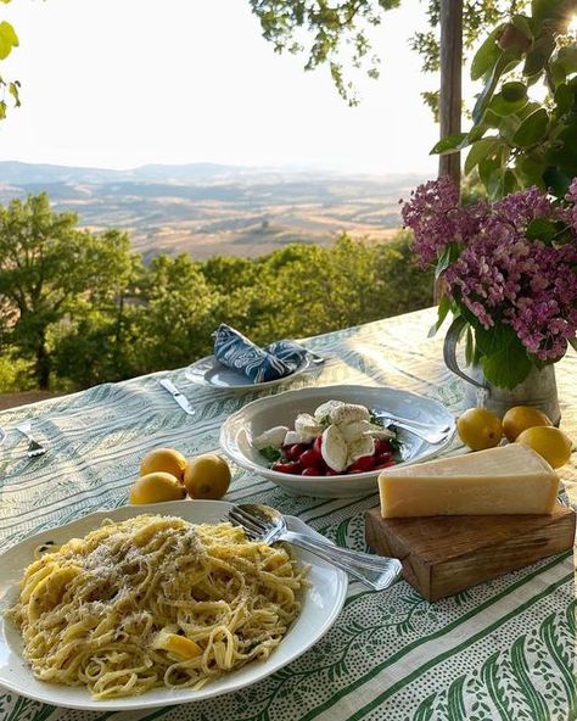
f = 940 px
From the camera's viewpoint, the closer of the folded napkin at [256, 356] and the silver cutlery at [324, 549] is the silver cutlery.
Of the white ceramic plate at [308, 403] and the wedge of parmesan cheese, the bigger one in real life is the white ceramic plate.
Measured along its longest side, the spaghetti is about 24.3 centimetres.
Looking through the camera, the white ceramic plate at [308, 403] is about 118.4 centimetres away.
